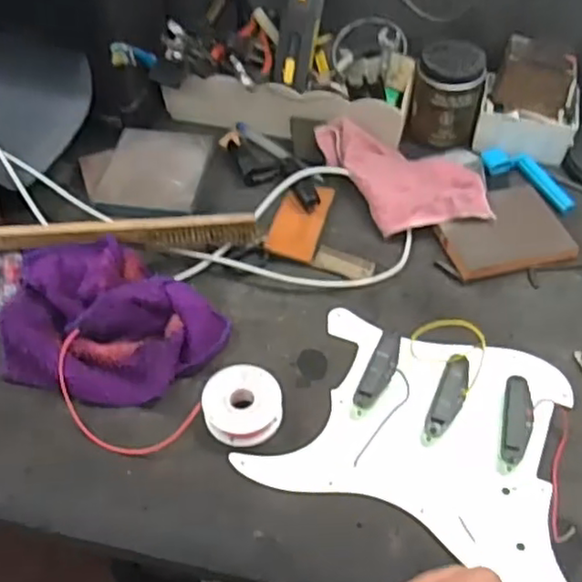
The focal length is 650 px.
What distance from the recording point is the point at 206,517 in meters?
0.473

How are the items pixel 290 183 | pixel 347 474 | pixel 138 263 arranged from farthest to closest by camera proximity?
pixel 290 183
pixel 138 263
pixel 347 474

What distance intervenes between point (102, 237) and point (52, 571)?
0.760 m

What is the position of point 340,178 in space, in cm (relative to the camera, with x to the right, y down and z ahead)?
(5.4, -11.6, 71.1)

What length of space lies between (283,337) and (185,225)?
13.8cm

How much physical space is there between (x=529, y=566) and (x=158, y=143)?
21.43 inches

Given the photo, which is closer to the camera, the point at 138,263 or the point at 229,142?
the point at 138,263

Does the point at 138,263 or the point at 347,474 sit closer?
the point at 347,474

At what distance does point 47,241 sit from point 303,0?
1.150 feet

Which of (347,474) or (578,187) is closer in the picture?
(347,474)

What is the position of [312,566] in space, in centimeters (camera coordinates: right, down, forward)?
(1.5, 19.9, 44.8)

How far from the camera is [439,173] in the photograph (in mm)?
676

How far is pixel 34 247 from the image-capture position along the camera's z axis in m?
0.604

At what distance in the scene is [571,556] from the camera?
0.451 meters

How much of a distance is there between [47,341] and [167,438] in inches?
5.06

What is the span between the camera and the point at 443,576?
13.41 inches

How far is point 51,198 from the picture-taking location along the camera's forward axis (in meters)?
0.673

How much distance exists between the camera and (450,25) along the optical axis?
0.712m

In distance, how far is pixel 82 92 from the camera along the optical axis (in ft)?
2.386

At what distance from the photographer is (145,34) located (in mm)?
726

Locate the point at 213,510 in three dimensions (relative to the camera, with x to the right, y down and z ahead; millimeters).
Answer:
(-58, 167, 477)

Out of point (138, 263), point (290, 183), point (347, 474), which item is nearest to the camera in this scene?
point (347, 474)

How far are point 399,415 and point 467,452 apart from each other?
0.061m
